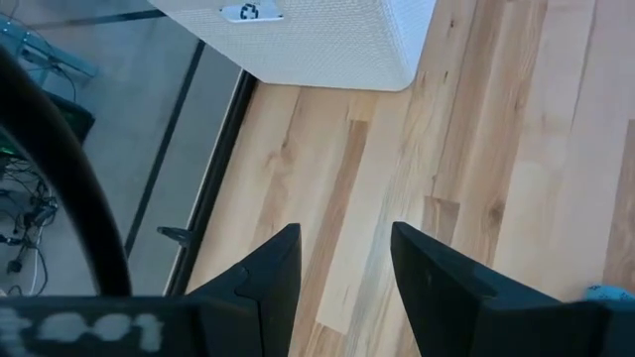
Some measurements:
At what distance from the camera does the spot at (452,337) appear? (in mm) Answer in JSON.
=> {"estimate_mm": 67}
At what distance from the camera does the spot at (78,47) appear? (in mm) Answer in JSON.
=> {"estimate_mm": 2837}
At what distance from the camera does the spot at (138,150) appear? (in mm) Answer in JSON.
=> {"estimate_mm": 2069}
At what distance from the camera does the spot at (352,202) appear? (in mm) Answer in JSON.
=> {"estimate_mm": 420}
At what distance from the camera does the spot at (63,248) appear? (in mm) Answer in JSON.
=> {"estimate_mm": 2113}
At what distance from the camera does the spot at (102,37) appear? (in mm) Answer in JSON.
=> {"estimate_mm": 2699}
